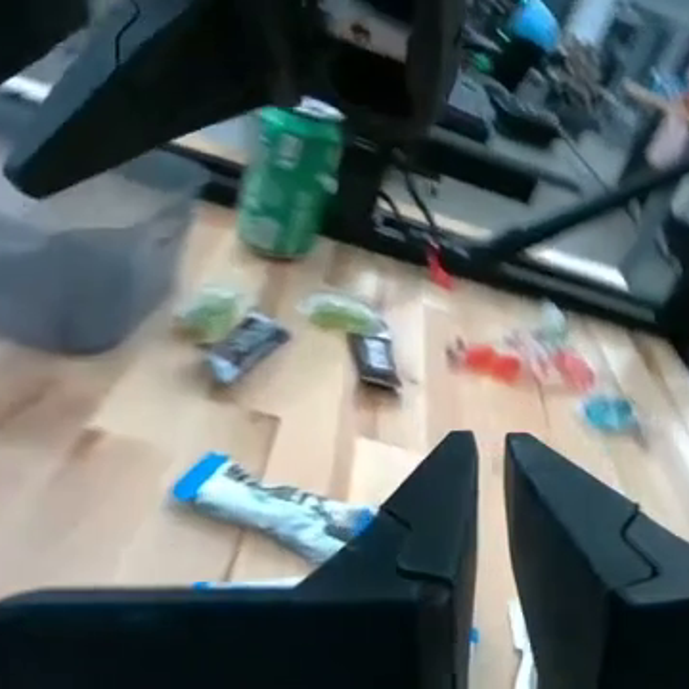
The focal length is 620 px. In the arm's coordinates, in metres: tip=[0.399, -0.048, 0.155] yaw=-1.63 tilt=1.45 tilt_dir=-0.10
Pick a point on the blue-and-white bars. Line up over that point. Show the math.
Blue-and-white bars: at (268, 502)
Where the gripper would land: below the image
Gap right in the image: about -0.045 m
Gap up in the image: about 0.128 m
Image right, in the arm's axes = (cos(yaw), sin(yaw)) = (cos(-1.63), sin(-1.63)) = (-0.059, -0.998)
Image up, in the arm's axes = (-sin(yaw), cos(yaw)) = (0.998, -0.059)
Move = gap right * image right + gap up * image up = -0.045 * (-0.059, -0.998) + 0.128 * (0.998, -0.059) = (0.130, 0.037) m
Target = tip + move = (0.399, -0.048) + (0.130, 0.037) = (0.529, -0.011) m
Distance to move = sqrt(0.130^2 + 0.037^2) = 0.135 m
Lined up before the move (within 0.02 m)? 0.135 >= 0.02, so no
